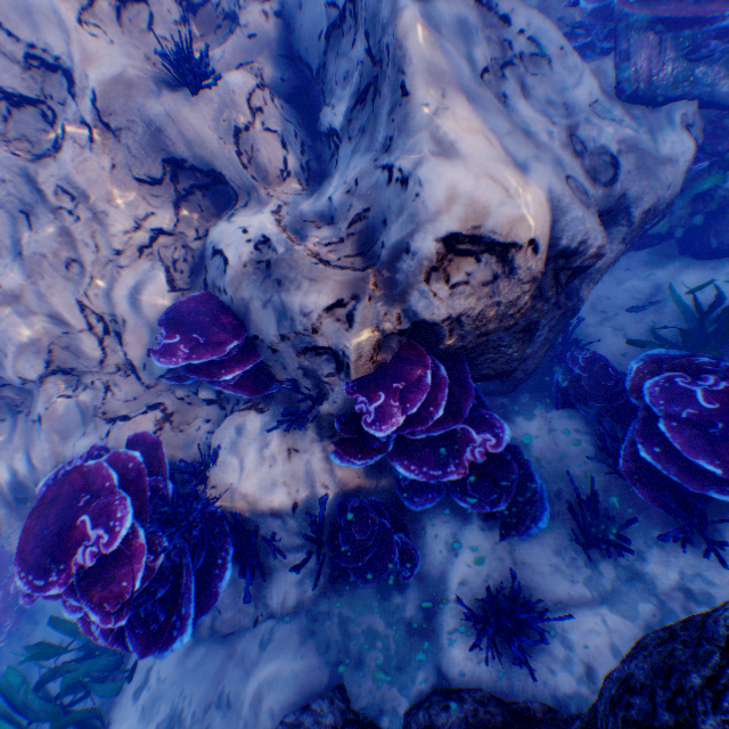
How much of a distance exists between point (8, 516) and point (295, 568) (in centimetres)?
384

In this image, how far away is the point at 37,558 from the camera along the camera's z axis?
8.59 ft

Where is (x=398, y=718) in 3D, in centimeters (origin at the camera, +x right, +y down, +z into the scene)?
(23, 247, 255)

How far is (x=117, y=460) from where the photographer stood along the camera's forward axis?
3.31 metres

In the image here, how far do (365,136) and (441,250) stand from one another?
1.57 metres

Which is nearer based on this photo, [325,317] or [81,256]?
[325,317]

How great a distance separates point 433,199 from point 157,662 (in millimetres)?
5330

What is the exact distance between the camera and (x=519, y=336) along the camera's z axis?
329cm

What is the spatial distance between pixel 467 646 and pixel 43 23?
21.0 ft

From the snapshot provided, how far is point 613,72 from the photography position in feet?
14.1

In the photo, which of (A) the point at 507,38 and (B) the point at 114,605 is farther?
(A) the point at 507,38

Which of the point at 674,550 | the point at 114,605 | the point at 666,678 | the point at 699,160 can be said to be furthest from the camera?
the point at 699,160

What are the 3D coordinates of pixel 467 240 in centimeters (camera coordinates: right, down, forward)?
(75, -90, 267)

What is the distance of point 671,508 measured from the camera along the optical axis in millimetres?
3014

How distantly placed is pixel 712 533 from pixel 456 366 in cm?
241

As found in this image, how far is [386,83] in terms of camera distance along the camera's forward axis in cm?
305

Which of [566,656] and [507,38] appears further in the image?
[507,38]

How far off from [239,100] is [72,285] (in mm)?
2531

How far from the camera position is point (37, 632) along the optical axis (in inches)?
228

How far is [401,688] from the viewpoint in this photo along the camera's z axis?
2.63 meters

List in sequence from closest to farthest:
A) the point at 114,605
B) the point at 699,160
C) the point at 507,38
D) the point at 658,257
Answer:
the point at 114,605, the point at 507,38, the point at 699,160, the point at 658,257

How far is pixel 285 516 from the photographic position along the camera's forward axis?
337cm

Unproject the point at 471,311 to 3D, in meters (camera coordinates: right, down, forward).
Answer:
(0.85, -0.42, 2.92)
